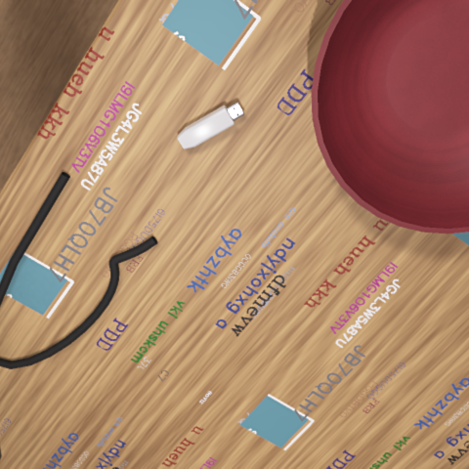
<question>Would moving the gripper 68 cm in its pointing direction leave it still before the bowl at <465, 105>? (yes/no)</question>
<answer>No.</answer>
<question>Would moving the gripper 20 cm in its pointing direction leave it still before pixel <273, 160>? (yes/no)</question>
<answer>Yes.</answer>
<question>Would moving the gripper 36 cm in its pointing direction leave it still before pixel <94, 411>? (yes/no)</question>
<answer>No.</answer>
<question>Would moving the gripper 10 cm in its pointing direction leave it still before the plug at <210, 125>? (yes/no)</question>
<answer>Yes.</answer>
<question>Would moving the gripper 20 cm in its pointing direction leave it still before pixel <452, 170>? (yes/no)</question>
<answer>Yes.</answer>
